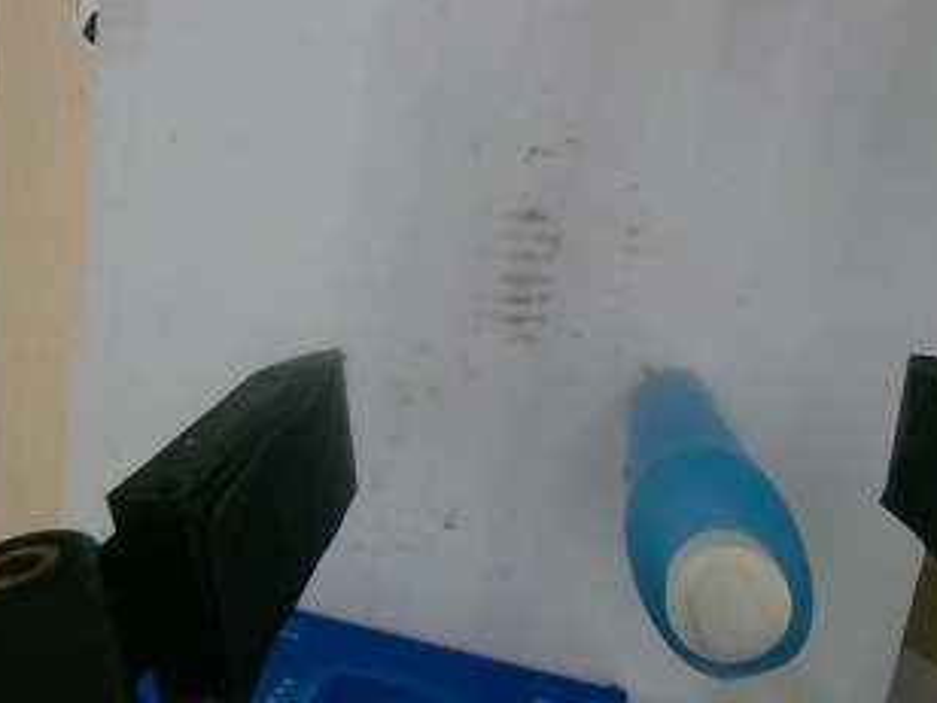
Is the white cap at 725,582 narrow enough relative to a 1 centimeter gripper opening?
no

Camera stays still; the white cap at 725,582 moves. Right or left to be horizontally centred?
left

camera fixed. does the blue bottle move left or right to get centred horizontally?
left

